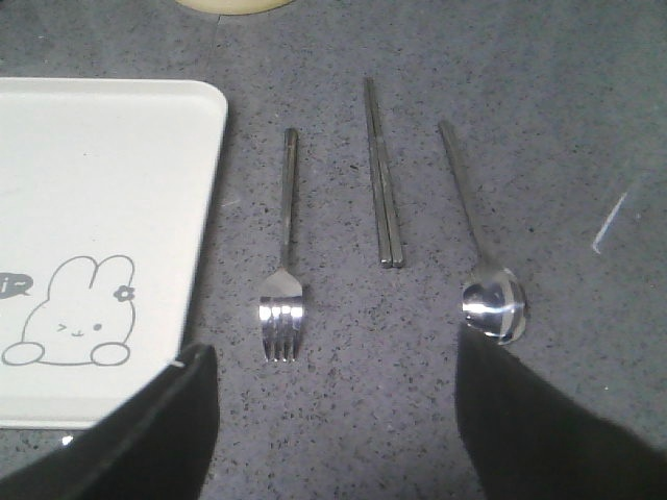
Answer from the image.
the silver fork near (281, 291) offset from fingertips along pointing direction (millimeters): 171
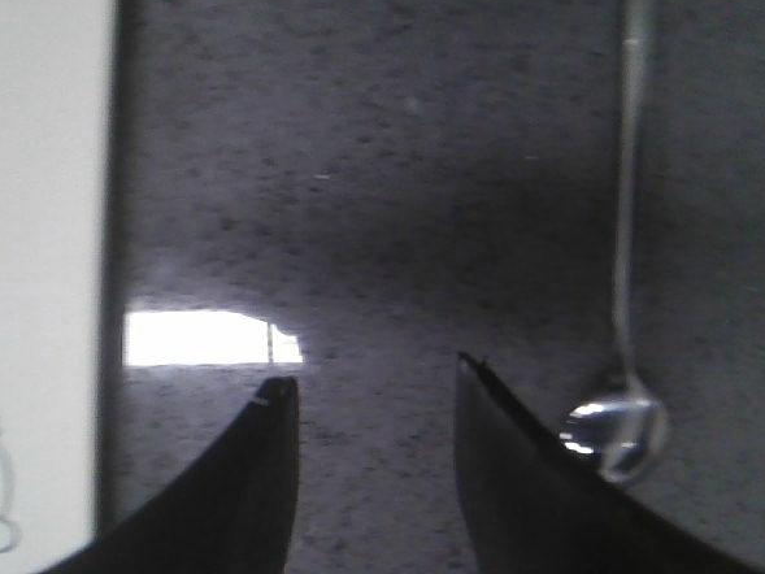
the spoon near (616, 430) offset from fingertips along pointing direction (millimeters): 93
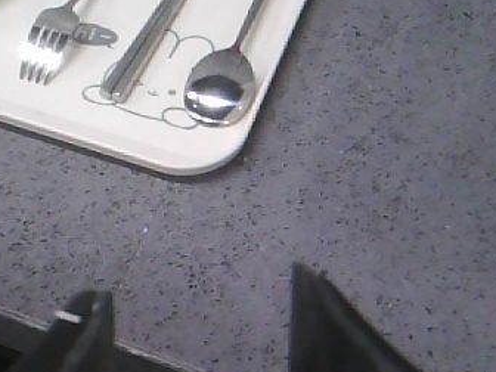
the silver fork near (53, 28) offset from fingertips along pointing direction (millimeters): 317
